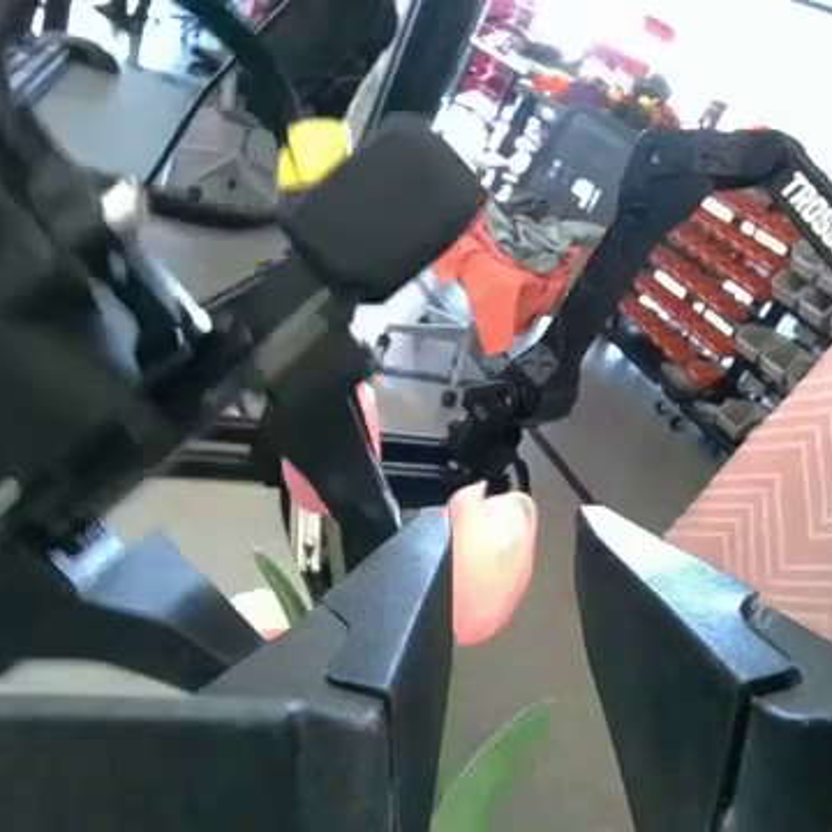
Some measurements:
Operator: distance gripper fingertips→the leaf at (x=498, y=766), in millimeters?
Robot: 154 mm
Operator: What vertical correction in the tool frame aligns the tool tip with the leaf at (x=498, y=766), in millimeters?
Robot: down: 127 mm
